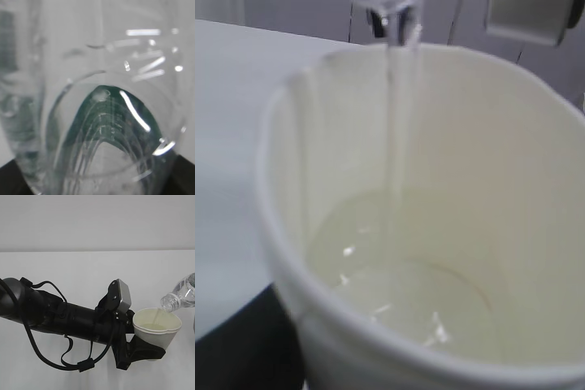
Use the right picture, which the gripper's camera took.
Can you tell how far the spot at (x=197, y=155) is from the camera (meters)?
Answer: 0.272 m
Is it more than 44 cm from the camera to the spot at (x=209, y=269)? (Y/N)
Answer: N
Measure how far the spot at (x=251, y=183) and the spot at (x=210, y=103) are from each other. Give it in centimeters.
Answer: 10.7 cm
